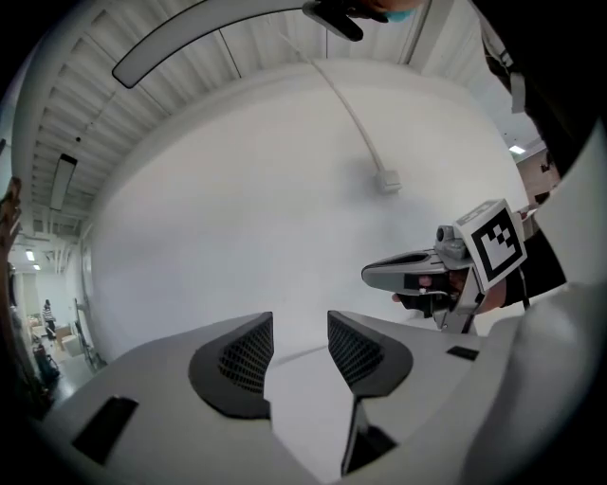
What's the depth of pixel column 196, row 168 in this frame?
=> 0.627 m.
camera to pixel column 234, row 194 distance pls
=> 0.589 m.
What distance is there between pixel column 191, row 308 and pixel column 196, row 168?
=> 0.738 m.
